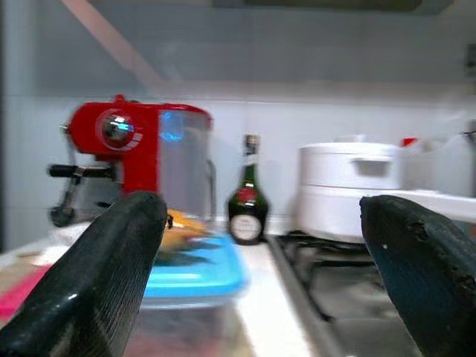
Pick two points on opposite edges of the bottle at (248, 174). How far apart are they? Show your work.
Physical size ≈ 23.7 cm
Endpoints: (248, 134), (248, 245)
Size in pixels = 245 - 134 = 111 px
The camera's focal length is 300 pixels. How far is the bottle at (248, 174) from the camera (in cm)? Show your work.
Distance from the camera = focal length * physical size / size in pixels = 300 * 23.7 / 111 = 64.1 cm
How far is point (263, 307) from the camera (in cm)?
35.0
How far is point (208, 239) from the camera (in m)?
0.283
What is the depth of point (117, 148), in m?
0.526
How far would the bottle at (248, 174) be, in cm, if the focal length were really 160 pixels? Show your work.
Distance from the camera = focal length * physical size / size in pixels = 160 * 23.7 / 111 = 34.2 cm
